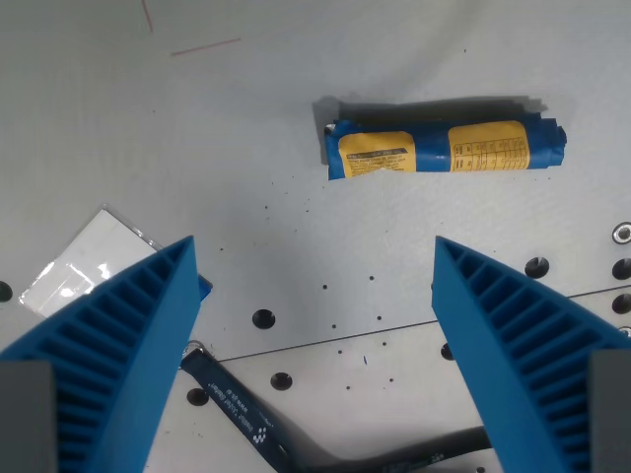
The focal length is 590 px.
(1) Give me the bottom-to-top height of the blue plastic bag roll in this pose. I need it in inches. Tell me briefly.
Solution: The blue plastic bag roll stands 1.5 inches high.
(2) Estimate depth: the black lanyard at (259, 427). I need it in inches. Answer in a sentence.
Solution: The estimated depth of the black lanyard at (259, 427) from the camera is 19.5 inches.
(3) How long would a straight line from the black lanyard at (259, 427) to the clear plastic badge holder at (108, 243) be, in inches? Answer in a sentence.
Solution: A string stretched from the black lanyard at (259, 427) to the clear plastic badge holder at (108, 243) would measure 7.6 inches.
